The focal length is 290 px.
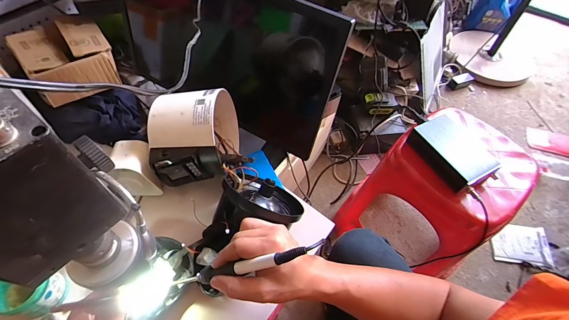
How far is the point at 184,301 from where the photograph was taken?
0.421m

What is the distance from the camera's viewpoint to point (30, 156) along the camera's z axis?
0.123 meters

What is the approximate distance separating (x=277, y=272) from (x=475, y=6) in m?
1.970

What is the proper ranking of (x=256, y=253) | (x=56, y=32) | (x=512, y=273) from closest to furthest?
(x=256, y=253) < (x=56, y=32) < (x=512, y=273)

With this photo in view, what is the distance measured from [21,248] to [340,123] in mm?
1056

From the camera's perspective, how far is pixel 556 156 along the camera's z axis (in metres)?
1.066

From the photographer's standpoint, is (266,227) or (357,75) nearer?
(266,227)

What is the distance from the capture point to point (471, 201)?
0.553 m

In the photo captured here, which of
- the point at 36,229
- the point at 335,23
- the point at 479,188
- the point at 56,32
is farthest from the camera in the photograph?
the point at 56,32

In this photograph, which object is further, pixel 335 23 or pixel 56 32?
pixel 56 32

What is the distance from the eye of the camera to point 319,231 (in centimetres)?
50.5

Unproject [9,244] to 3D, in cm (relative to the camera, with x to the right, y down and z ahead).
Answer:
(-13.2, 4.1, 14.0)

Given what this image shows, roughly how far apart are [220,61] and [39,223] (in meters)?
1.149

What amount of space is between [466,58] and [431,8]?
17.44 inches

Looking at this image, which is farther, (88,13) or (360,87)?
(360,87)

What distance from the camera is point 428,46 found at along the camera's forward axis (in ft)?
3.915

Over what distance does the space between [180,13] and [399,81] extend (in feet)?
2.773

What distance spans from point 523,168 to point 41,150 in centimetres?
76.9

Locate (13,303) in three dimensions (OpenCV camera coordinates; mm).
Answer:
(-350, 186, 376)

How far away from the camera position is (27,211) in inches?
5.43

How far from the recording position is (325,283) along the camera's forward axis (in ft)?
1.160

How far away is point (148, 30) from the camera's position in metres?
0.916

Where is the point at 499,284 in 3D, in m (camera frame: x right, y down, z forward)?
(0.658, 0.381, 0.889)
